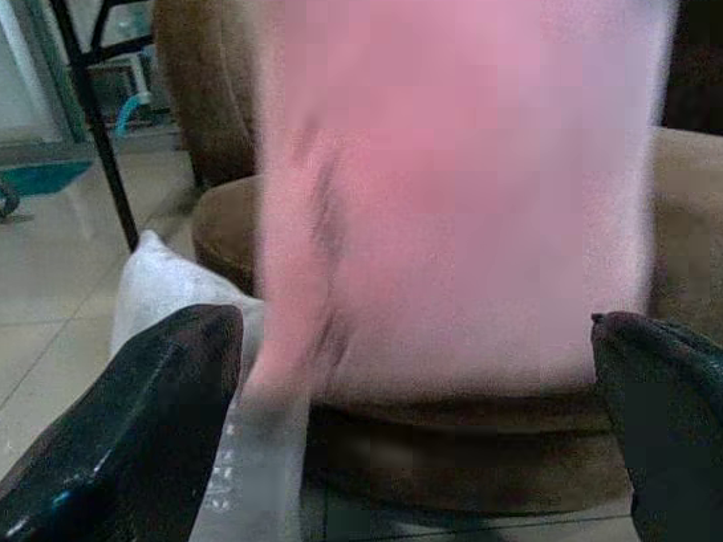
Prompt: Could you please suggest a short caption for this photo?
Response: Blurred pink item between dark gripper fingers

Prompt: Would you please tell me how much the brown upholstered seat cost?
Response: Sorry, I can't tell from a photo.

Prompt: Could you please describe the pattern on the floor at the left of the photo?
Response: The floor is made of pale tiles with thin lines between them.

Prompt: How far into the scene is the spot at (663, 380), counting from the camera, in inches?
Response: 3 inches

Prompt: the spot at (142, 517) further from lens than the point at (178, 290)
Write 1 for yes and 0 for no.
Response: 0

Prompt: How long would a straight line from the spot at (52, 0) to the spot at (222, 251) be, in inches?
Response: 31 inches

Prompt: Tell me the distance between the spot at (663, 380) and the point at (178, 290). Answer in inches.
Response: 16 inches

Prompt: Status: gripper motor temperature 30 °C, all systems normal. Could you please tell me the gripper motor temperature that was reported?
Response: The reported gripper motor temperature is 30 °C.

